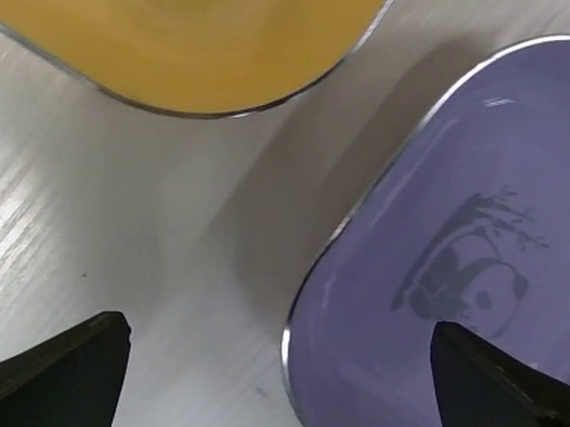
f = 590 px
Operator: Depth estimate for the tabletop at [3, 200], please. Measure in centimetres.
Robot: 16.7 centimetres
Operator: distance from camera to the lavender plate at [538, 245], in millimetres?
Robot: 209 millimetres
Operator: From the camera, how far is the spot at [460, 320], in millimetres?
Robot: 210 millimetres
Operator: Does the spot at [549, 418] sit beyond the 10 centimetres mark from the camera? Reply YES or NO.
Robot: NO
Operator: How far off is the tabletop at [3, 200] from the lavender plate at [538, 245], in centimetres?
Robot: 17.8 centimetres
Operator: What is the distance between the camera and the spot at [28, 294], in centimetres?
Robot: 17.5 centimetres
